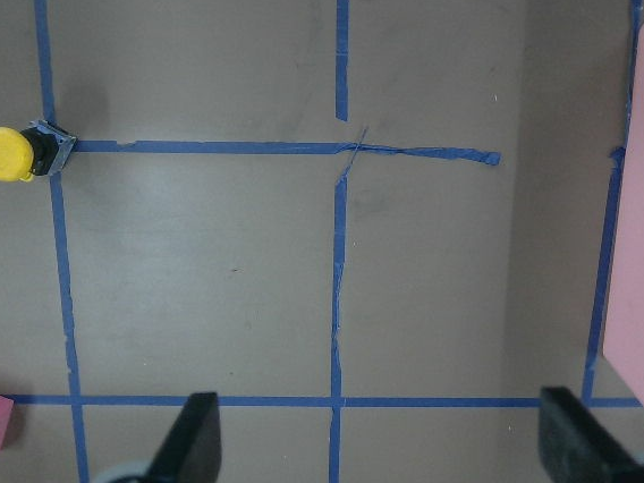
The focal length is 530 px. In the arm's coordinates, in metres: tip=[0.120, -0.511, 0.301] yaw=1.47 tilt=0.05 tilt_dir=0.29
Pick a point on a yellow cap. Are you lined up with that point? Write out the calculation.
Yellow cap: at (6, 154)
Where the gripper would land: (347, 228)
Error right in the image: about -0.240 m
Error up in the image: about 0.072 m
Image right, in the arm's axes = (cos(yaw), sin(yaw)) = (cos(1.47), sin(1.47)) = (0.101, 0.995)
Image up, in the arm's axes = (-sin(yaw), cos(yaw)) = (-0.995, 0.101)
Move = error right * image right + error up * image up = -0.240 * (0.101, 0.995) + 0.072 * (-0.995, 0.101) = (-0.096, -0.232) m
New position = tip + move = (0.120, -0.511) + (-0.096, -0.232) = (0.024, -0.743) m
Length of the move = sqrt((-0.096)^2 + (-0.232)^2) = 0.251 m
Lined up (within 0.02 m)? 0.251 >= 0.02, so no
